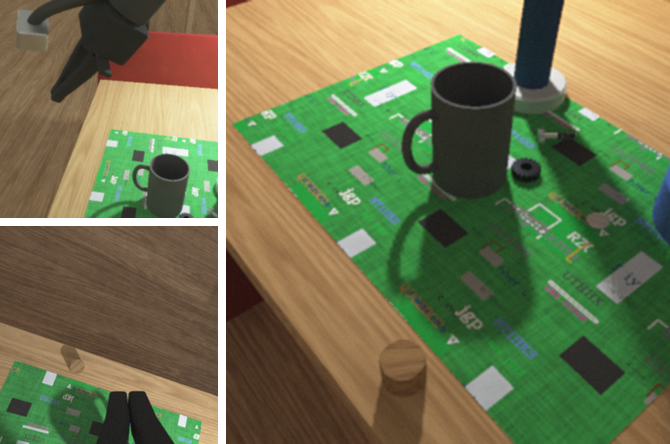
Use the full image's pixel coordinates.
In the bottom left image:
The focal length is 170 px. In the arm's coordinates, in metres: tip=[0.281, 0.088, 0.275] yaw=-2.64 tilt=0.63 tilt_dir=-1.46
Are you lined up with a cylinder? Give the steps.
Cylinder: at (77, 366)
Spot straight below the gripper: (77, 376)
Gap right in the image ~ -0.004 m
Gap up in the image ~ 0.023 m
Image right, in the arm's axes = (cos(yaw), sin(yaw)) = (cos(-2.64), sin(-2.64)) = (-0.877, -0.481)
Image up, in the arm's axes = (-sin(yaw), cos(yaw)) = (0.481, -0.877)
Move = gap right * image right + gap up * image up = -0.004 * (-0.877, -0.481) + 0.023 * (0.481, -0.877) = (0.015, -0.018) m
Target = tip + move = (0.281, 0.088) + (0.015, -0.018) = (0.296, 0.070) m
Distance to move = sqrt(0.015**2 + (-0.018)**2) = 0.023 m
Lined up (within 0.02 m)? 0.023 >= 0.02, so no
